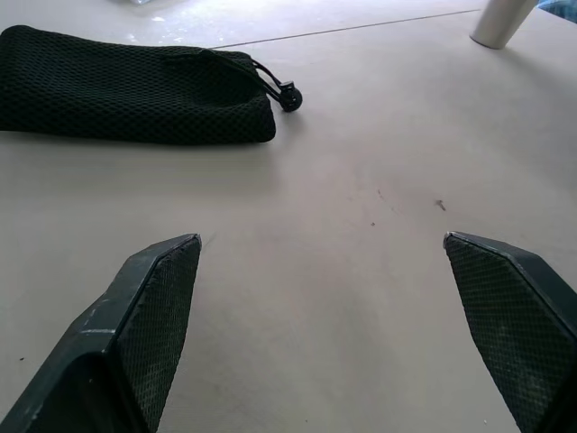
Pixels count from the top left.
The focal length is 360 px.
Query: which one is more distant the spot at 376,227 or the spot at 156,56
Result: the spot at 156,56
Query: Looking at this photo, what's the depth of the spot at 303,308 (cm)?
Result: around 14.4 centimetres
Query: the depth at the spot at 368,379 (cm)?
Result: around 12.8 centimetres
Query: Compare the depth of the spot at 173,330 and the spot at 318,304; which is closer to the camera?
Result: the spot at 173,330
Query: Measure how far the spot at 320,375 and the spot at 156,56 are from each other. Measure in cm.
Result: around 20.6 centimetres
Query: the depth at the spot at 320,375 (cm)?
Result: around 12.7 centimetres
